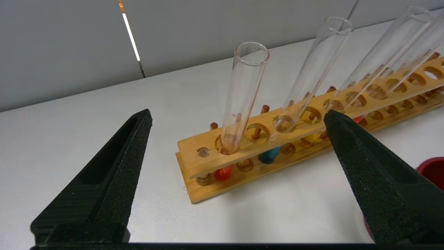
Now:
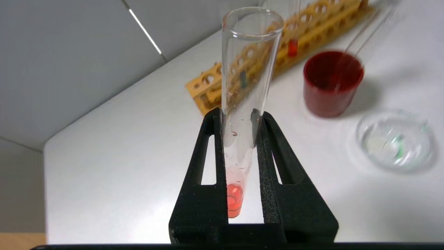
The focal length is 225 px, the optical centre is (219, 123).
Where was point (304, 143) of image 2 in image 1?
out of view
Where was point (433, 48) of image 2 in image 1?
out of view
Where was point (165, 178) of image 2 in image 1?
out of view
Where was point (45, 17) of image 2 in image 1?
out of view
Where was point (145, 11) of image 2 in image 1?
out of view
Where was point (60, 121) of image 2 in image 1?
out of view
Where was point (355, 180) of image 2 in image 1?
out of view
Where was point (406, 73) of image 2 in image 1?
out of view
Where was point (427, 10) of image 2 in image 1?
out of view
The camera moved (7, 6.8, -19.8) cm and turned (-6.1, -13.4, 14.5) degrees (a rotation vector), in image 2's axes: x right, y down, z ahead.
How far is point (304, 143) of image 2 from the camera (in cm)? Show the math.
Same point in image 1: out of view, so can't triangulate
Depth by eye ≈ 38.3 cm
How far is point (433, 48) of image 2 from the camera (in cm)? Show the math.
Same point in image 1: out of view, so can't triangulate
Depth by eye ≈ 38.7 cm
